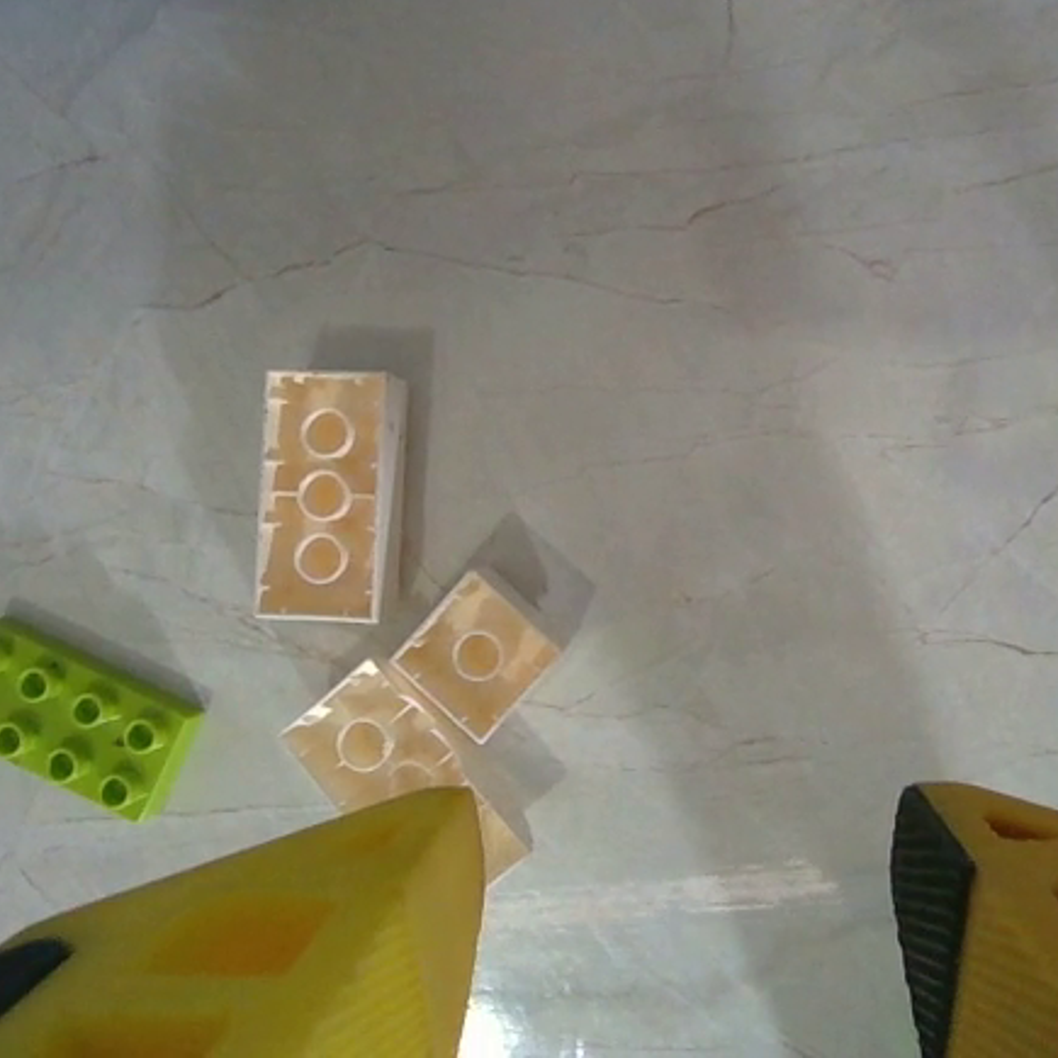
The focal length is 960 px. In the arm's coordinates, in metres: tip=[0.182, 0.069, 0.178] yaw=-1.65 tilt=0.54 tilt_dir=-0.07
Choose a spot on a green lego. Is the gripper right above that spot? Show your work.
Green lego: at (69, 721)
Where the gripper would land: (689, 656)
Offset right in the picture ≈ -0.166 m
Offset up in the picture ≈ -0.015 m
Picture right, in the arm's axes = (cos(yaw), sin(yaw)) = (cos(-1.65), sin(-1.65)) = (-0.079, -0.997)
Picture up, in the arm's axes = (-sin(yaw), cos(yaw)) = (0.997, -0.079)
Move = offset right × picture right + offset up × picture up = -0.166 × (-0.079, -0.997) + (-0.015) × (0.997, -0.079) = (-0.002, 0.167) m
Goal = tip + move = (0.182, 0.069) + (-0.002, 0.167) = (0.180, 0.236) m
Distance to move = √((-0.002)² + 0.167²) = 0.167 m
Lined up (within 0.02 m)? 0.167 ≥ 0.02, so no
